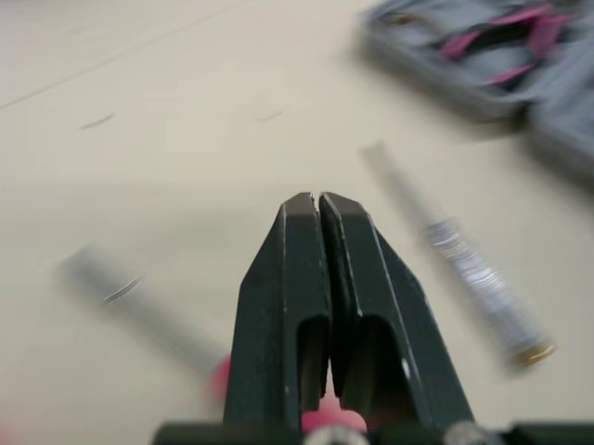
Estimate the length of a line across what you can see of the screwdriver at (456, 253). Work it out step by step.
Actual size ~ 13.6 cm
Endpoints: (375, 146), (538, 361)
Size in pixels = sqrt((538 - 375)**2 + (361 - 146)**2) = 270 px
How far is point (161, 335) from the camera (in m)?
0.156
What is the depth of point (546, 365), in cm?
14.9
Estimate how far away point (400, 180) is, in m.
0.206
